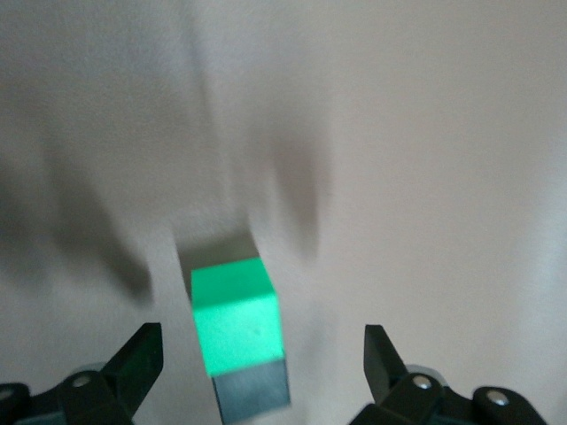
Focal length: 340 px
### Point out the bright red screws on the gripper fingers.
The screws on the gripper fingers are silver, not bright red.

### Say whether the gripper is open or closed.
Open

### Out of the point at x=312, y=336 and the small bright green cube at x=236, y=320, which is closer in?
The small bright green cube at x=236, y=320.

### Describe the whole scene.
A bright green cube sits with a dark grey block against it on a plain, pale surface. Two black gripper fingers reach in from the bottom of the view, one on each side of the blocks. Soft shadows fall across the surface, mostly on the left.

